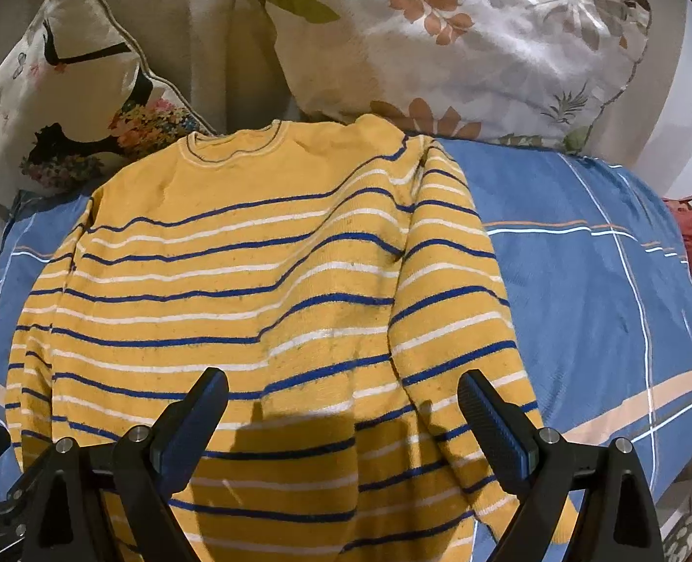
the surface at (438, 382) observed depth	0.16 metres.
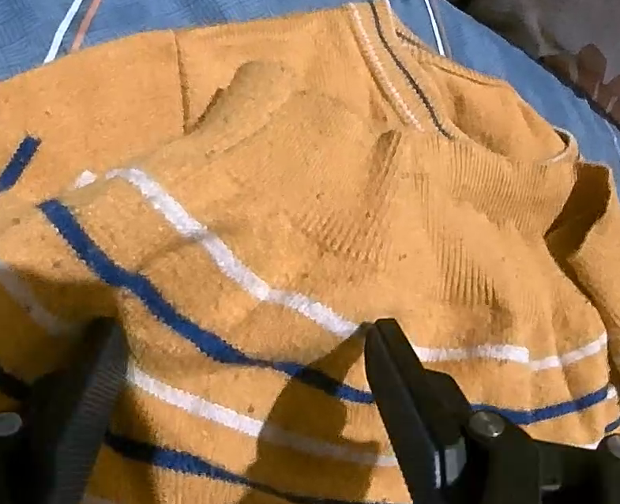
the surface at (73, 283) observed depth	0.10 metres.
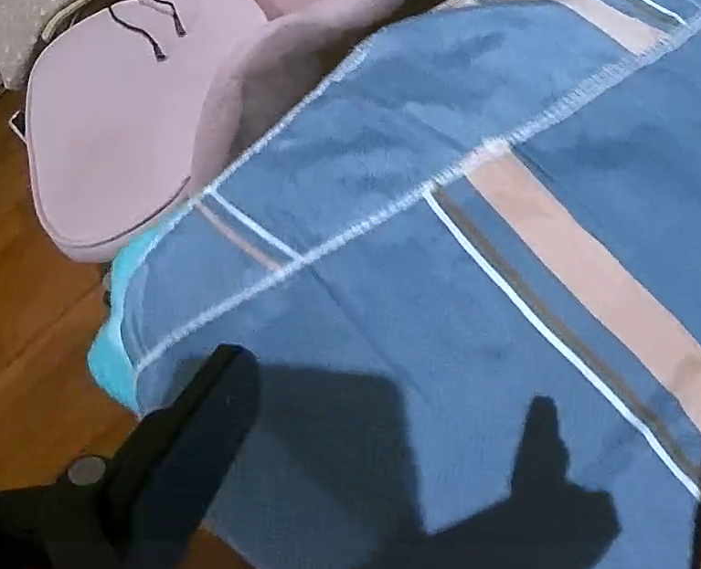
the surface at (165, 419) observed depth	0.09 metres.
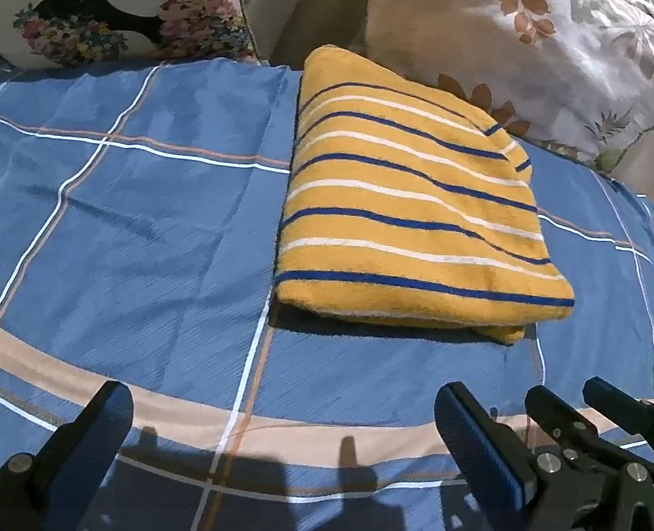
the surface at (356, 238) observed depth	0.20 metres.
